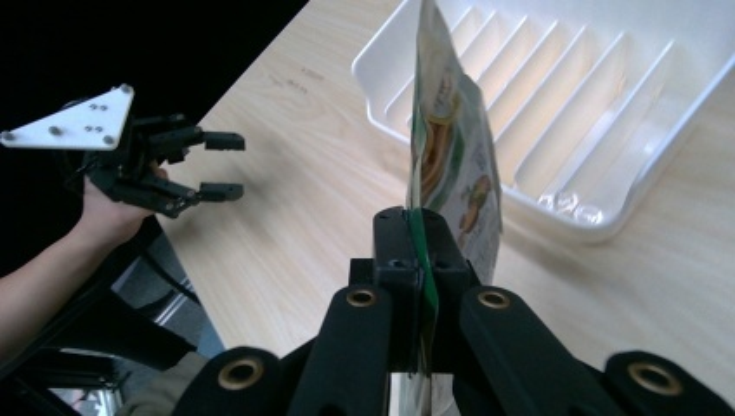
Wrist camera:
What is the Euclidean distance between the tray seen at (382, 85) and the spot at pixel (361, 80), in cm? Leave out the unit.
2.2
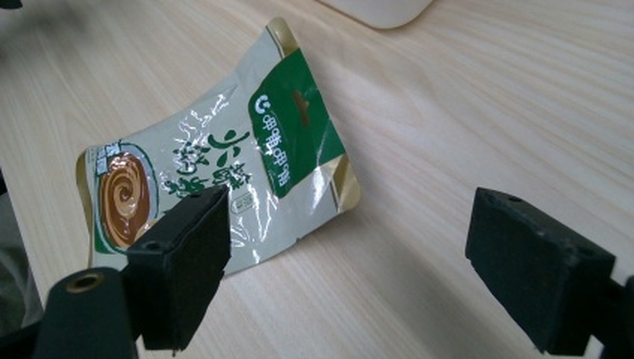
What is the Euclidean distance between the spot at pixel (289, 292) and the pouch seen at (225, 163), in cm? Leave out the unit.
8.5
